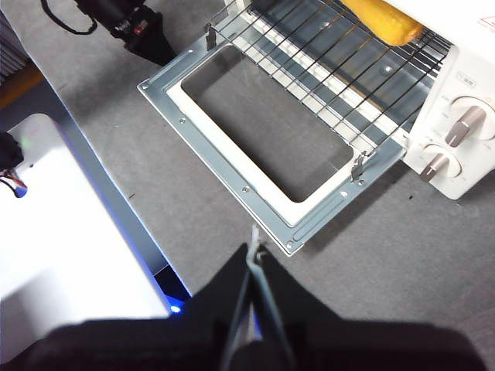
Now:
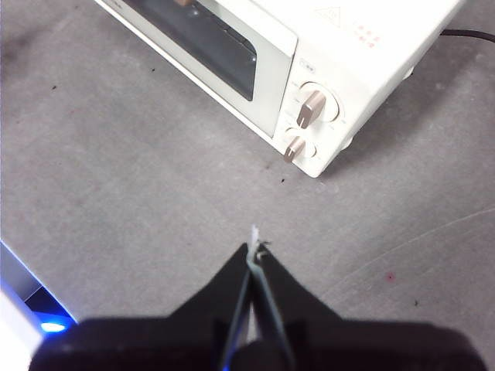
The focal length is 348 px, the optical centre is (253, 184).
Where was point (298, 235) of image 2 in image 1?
[425, 259]
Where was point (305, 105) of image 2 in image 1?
[459, 122]
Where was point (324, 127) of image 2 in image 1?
[478, 145]
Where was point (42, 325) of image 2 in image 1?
[172, 307]
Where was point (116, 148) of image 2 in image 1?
[244, 152]
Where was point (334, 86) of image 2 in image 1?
out of view
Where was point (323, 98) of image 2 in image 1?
[483, 114]
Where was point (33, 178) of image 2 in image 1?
[173, 174]
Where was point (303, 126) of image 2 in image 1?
[453, 144]
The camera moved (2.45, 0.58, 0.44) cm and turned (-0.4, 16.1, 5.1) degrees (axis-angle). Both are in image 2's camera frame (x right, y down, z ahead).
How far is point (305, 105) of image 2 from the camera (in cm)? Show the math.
Match in image 1: (459, 122)
Lens distortion: small
With the camera's turn undone = (459, 122) rotated by (0.4, -16.1, -5.1) degrees = (338, 114)
Shift in x = 338 - 305 = 33 px
Pixels from centre = 338 - 253 = 85 px
Depth = (focal length × move right - pixels from centre × move ahead) / shift = (348 × 2.45 - 85 × 0.44) / 33 = (852.6 - 37.4) / 33 = 815.2 / 33 = 24.7 cm
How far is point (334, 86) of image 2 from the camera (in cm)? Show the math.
Match in image 1: out of view, so can't triangulate
Depth ≈ 24.8 cm
